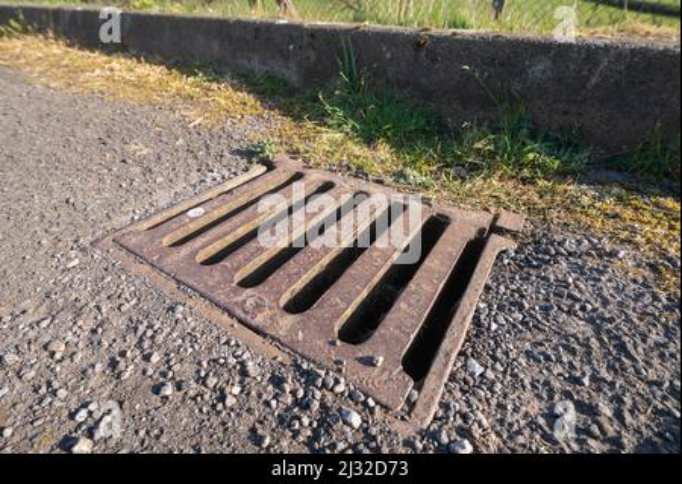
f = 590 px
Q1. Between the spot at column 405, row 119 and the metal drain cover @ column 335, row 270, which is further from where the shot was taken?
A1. the spot at column 405, row 119

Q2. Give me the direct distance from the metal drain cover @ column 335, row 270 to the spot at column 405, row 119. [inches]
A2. ~13.7 in

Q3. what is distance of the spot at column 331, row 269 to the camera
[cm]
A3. ~72.1 cm

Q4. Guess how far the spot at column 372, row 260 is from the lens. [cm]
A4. ~69.3 cm

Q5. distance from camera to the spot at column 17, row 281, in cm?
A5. ~66.7 cm

